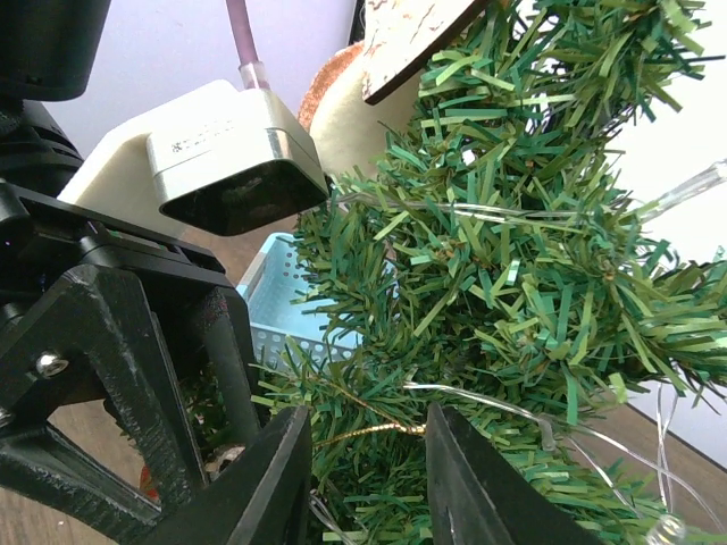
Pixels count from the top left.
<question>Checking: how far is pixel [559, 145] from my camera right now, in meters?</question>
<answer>~0.123 m</answer>
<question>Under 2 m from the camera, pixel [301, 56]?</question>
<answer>yes</answer>
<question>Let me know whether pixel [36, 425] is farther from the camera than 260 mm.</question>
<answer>no</answer>
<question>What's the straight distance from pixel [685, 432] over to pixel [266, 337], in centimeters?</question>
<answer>~57.4 cm</answer>
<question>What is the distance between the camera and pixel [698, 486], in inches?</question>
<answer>~20.1 in</answer>
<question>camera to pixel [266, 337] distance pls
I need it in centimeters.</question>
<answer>~45.6 cm</answer>
